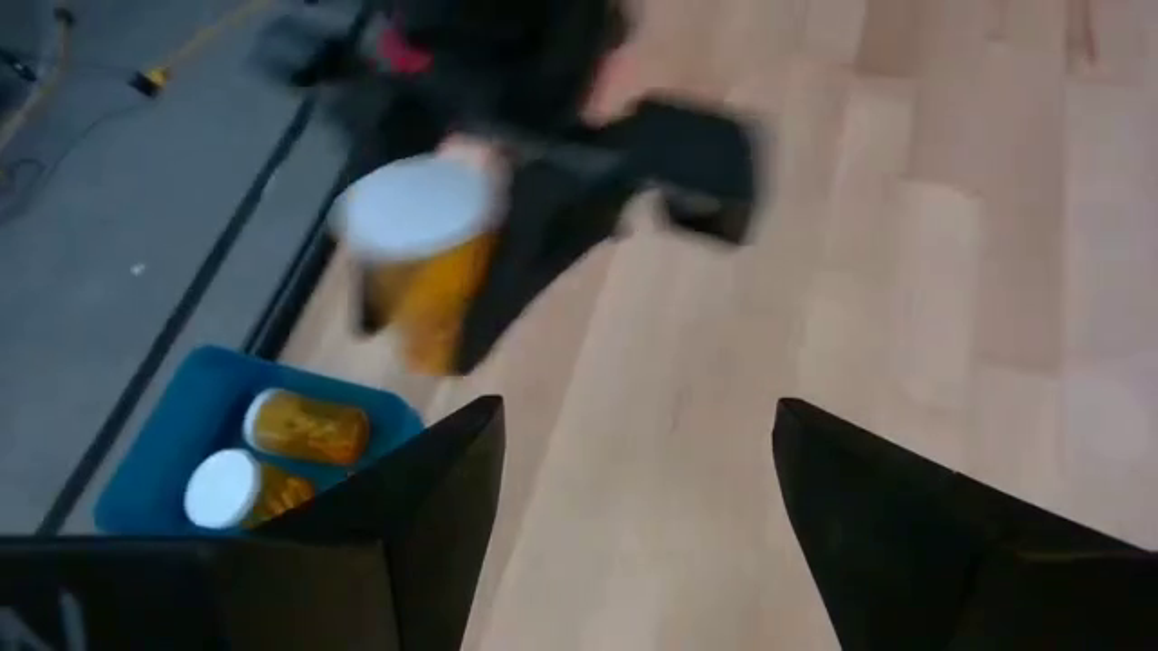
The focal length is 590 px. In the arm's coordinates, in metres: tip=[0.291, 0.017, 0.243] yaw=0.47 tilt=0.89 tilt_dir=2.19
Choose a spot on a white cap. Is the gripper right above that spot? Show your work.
White cap: at (223, 487)
Spot straight below the gripper: (685, 591)
Gap right in the image ≈ -0.259 m
Gap up in the image ≈ 0.053 m
Image right, in the arm's axes = (cos(yaw), sin(yaw)) = (cos(0.47), sin(0.47)) = (0.892, 0.453)
Image up, in the arm's axes = (-sin(yaw), cos(yaw)) = (-0.453, 0.892)
Move = gap right × image right + gap up × image up = -0.259 × (0.892, 0.453) + 0.053 × (-0.453, 0.892) = (-0.255, -0.070) m
New position = tip + move = (0.291, 0.017) + (-0.255, -0.070) = (0.036, -0.053) m
Distance to move = √((-0.255)² + (-0.070)²) = 0.264 m
Lined up (within 0.02 m)? 0.264 ≥ 0.02, so no
